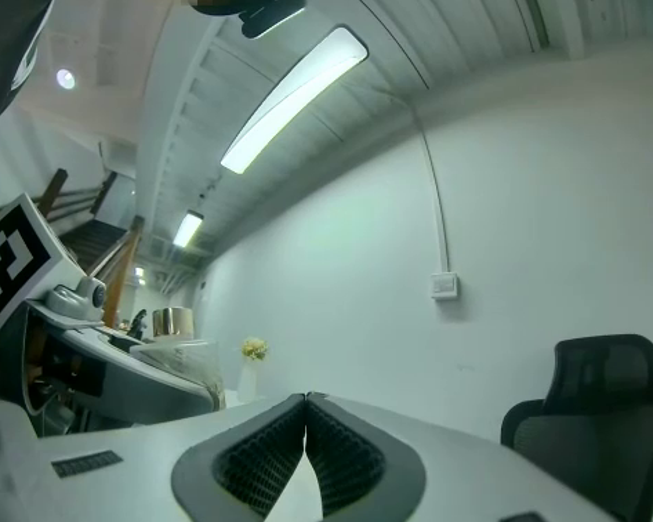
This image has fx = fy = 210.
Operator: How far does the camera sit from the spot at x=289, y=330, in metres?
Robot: 1.179 m
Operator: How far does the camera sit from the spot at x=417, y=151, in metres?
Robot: 0.954 m
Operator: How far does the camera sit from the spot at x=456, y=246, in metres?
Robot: 0.696 m
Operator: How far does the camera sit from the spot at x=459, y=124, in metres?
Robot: 0.819 m
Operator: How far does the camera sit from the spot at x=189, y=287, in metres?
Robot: 2.980 m
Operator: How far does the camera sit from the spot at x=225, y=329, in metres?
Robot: 1.798 m
